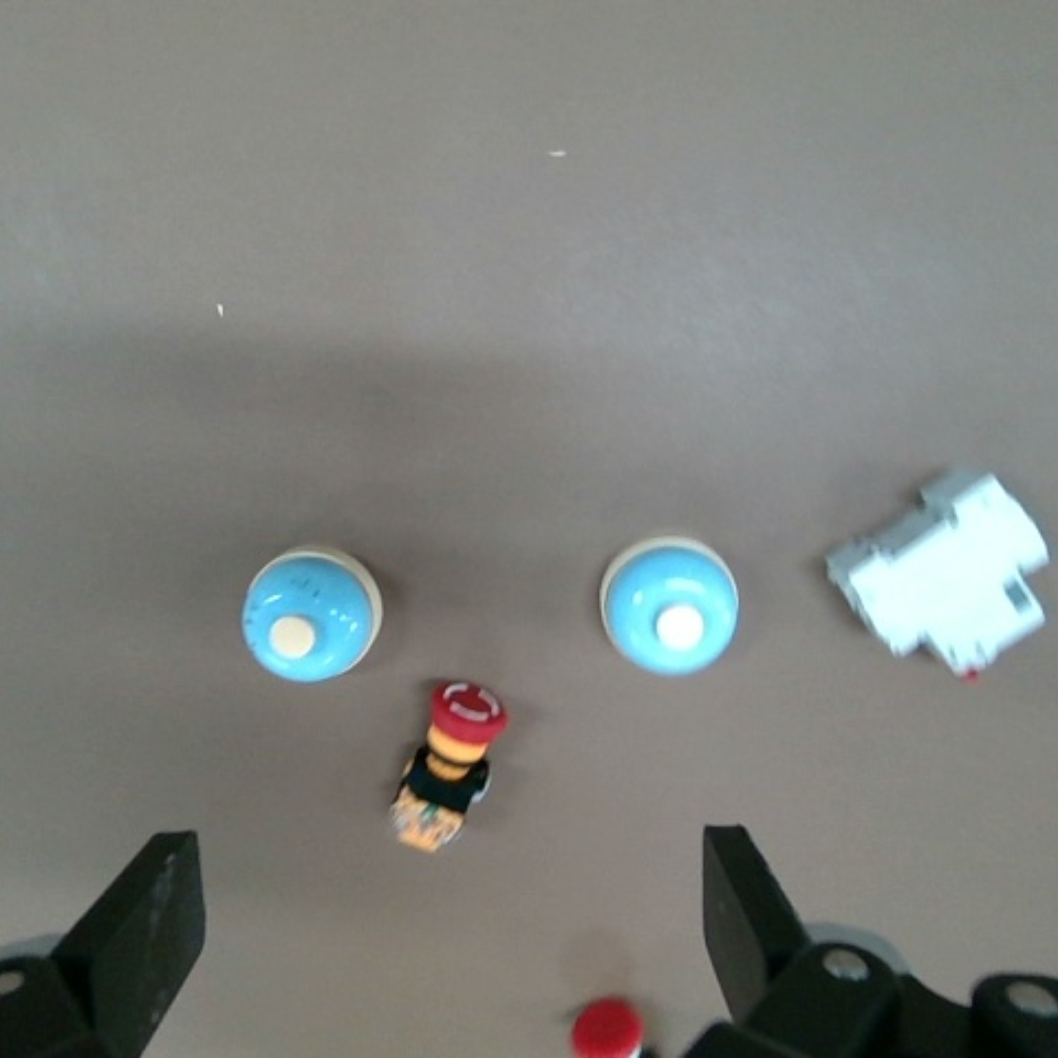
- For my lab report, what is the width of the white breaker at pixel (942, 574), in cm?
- 8.1 centimetres
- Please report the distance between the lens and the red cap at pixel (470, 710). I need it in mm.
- 399 millimetres
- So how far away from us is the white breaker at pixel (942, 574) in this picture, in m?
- 0.362 metres
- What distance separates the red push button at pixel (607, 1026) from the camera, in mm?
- 441 millimetres
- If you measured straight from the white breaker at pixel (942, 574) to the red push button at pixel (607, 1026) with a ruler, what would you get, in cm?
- 28.5 centimetres
